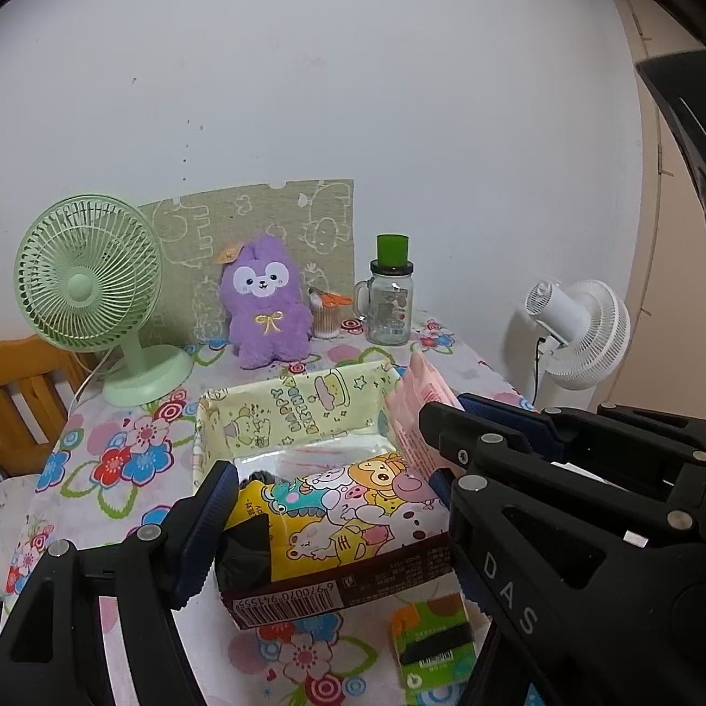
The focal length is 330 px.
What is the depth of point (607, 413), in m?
0.096
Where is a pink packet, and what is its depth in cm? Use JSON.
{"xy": [423, 383], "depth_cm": 15.0}
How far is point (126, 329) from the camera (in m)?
0.394
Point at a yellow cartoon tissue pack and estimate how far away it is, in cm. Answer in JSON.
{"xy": [359, 533], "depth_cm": 8.9}
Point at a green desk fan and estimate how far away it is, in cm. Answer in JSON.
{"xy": [88, 268], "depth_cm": 30.4}
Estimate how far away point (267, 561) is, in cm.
8.4
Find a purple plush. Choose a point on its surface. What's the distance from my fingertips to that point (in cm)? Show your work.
Where the fingertips would meet: at (331, 466), depth ≈ 13.1 cm
Purple plush: at (260, 288), depth ≈ 51.2 cm
Forward = object depth - fingertip depth = 51.2 - 13.1 = 38.1 cm
Right of the fingertips ≈ -11.4 cm
Down from the fingertips ≈ -18.1 cm
Straight-line distance = √(forward² + right² + down²) = √(38.1² + (-11.4)² + (-18.1)²) = 43.7 cm
